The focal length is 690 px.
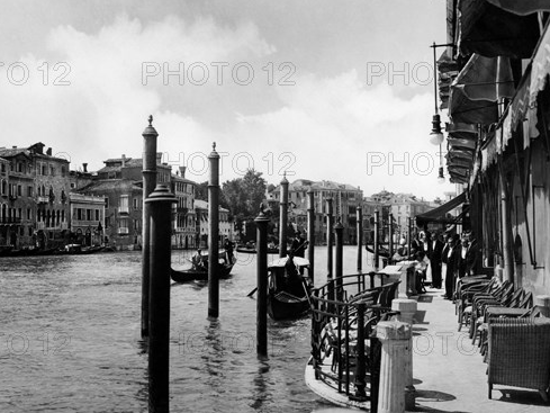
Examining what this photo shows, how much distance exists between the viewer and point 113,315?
19751mm

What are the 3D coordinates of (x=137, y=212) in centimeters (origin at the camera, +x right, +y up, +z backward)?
(-1581, -65, -7889)

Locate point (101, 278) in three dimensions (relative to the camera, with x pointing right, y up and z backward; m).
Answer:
(-9.15, -3.80, -36.05)

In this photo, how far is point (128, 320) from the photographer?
61.0ft

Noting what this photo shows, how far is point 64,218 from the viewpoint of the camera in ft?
238

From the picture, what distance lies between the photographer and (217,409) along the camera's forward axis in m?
8.59

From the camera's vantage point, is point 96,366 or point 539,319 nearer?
point 539,319

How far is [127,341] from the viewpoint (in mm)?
14585

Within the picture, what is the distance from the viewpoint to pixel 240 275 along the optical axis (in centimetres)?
4138

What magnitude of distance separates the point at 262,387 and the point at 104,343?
5861mm

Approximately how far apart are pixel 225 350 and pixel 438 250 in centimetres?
829

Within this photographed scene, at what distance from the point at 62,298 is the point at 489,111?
60.5 ft

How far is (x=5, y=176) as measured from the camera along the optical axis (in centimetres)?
6431

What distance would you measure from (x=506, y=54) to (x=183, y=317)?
42.6ft

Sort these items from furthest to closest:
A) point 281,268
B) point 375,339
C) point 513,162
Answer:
point 281,268, point 513,162, point 375,339

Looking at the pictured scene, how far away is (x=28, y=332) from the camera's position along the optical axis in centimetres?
1652

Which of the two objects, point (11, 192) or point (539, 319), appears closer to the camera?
point (539, 319)

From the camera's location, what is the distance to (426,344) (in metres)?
9.26

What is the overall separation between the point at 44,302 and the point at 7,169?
44.9m

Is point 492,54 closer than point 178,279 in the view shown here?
Yes

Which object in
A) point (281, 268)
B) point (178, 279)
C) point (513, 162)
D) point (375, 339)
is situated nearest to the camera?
point (375, 339)

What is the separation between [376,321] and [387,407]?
3.34 m

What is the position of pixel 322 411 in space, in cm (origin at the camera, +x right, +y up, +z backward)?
(19, -81, -270)
